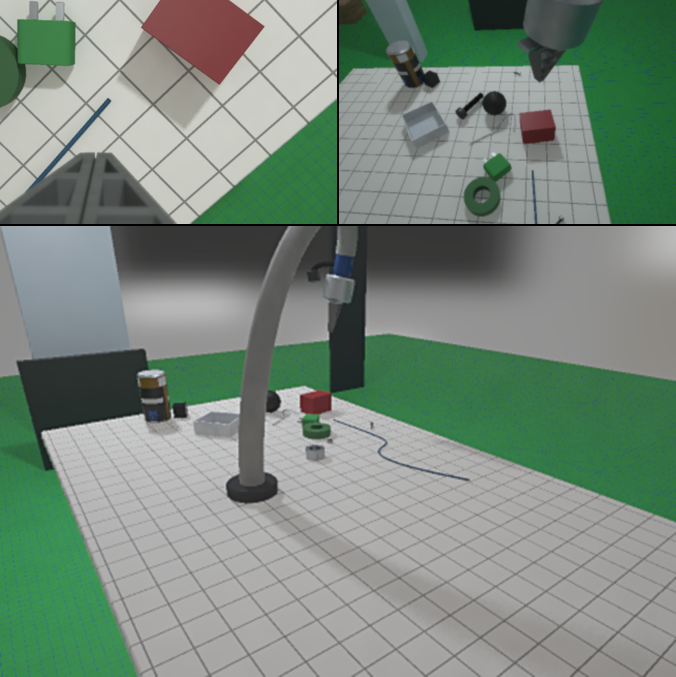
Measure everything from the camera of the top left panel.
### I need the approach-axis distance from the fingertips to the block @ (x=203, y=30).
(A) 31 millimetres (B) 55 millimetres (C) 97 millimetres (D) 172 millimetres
D

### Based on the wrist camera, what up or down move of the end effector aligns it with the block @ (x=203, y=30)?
12 millimetres up.

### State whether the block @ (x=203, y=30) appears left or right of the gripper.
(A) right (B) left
A

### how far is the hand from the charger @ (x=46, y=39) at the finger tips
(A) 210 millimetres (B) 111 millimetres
A

